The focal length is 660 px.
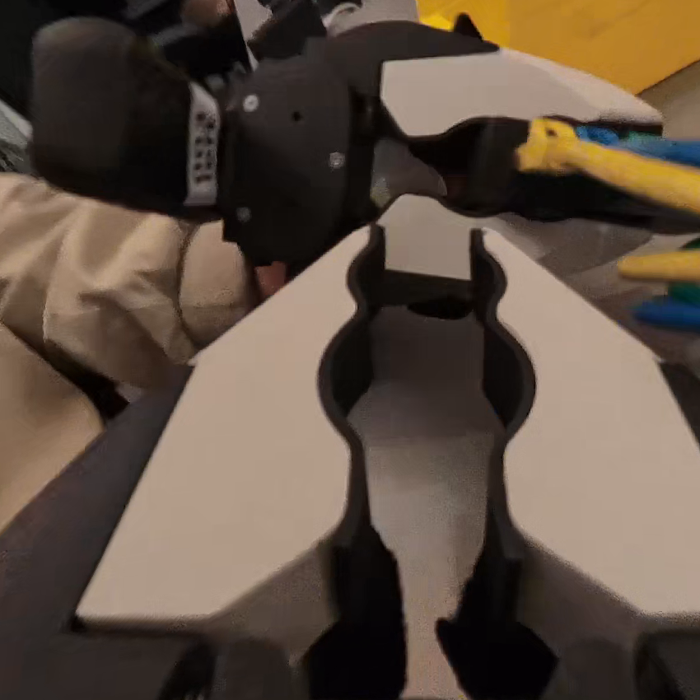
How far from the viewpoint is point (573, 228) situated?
0.195 meters

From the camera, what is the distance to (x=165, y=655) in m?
0.065

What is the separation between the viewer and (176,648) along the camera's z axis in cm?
6.6

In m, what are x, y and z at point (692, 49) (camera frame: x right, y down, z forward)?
(0.211, -0.187, 0.367)

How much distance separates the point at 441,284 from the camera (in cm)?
21.4

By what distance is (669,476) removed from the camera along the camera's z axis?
7.5cm

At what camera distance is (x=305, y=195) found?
23.2 cm

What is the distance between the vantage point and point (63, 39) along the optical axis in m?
0.167

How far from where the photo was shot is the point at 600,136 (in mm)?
172

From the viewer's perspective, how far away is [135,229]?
1.186 ft
